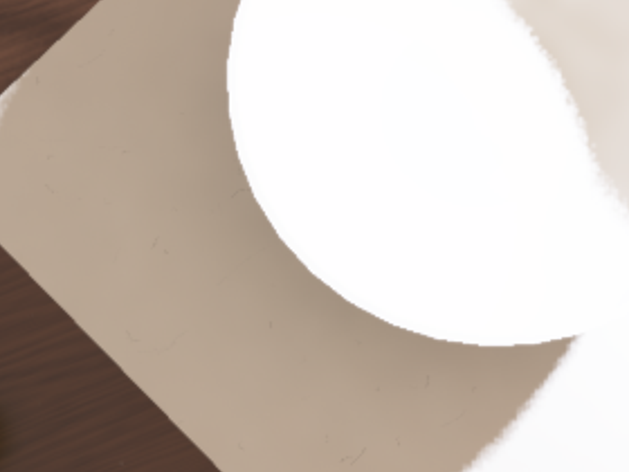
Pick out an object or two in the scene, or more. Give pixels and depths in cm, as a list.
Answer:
- bowl (495,84): 53.1 cm

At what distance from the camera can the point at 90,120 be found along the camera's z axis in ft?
1.751

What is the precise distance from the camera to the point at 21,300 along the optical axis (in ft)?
3.530

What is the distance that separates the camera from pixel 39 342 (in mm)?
1071

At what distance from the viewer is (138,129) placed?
533 mm

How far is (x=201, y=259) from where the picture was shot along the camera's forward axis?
1.726 ft

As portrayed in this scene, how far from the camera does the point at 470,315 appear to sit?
1.617 ft
